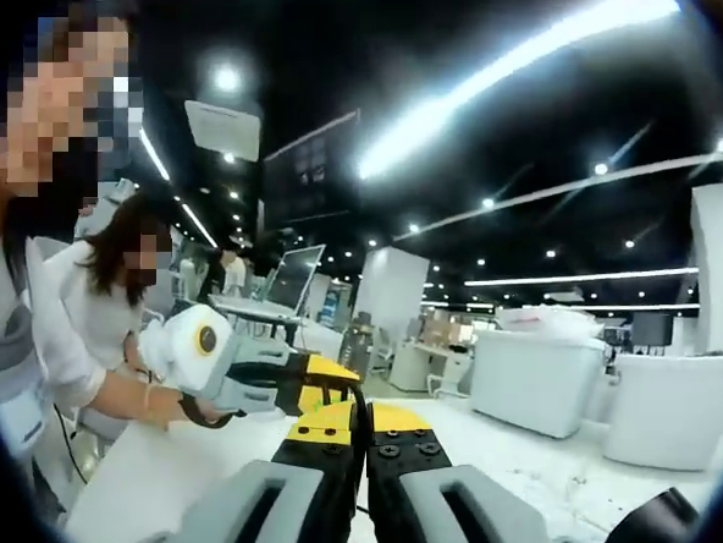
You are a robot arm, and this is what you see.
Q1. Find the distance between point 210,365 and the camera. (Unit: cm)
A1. 19 centimetres

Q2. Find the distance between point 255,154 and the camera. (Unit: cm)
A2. 277 centimetres

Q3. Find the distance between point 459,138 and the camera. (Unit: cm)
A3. 240 centimetres

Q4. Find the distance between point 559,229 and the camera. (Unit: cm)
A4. 312 centimetres

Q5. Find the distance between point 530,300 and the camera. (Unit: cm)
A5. 537 centimetres

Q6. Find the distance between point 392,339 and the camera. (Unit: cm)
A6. 486 centimetres

